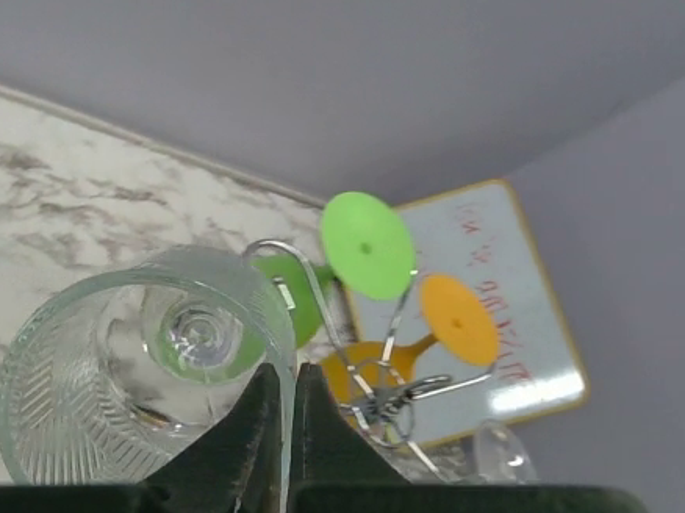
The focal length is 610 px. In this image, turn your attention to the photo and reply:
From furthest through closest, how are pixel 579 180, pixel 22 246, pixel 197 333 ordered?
pixel 579 180
pixel 22 246
pixel 197 333

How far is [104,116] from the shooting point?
732mm

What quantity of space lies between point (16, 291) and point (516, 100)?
2.229 ft

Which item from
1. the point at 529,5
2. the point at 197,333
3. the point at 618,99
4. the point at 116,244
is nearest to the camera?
the point at 197,333

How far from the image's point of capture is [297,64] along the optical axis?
0.724 m

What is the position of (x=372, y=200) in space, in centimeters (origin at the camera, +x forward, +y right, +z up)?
(41.5, 2.0, 3.7)

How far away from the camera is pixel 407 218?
0.933 metres

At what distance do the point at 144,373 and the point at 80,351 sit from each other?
0.077 ft

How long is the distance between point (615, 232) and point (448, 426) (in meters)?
0.392

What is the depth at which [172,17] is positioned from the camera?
2.060 ft

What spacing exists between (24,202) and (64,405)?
1.697 ft

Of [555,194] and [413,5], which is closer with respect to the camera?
[413,5]

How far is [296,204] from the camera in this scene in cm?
94.6

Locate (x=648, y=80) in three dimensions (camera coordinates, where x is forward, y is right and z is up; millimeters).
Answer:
(894, 432, 248)

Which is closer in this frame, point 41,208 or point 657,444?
point 41,208

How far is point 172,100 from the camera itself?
735mm

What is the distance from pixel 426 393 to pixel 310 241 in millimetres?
587

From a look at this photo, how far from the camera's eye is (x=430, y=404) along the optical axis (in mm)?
834

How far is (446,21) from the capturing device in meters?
0.711

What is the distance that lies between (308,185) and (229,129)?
0.196 m

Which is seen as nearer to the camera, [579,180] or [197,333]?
[197,333]

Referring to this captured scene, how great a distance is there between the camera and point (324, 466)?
83 mm

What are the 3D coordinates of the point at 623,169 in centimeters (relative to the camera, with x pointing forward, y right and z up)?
(94.3, 42.2, 13.0)
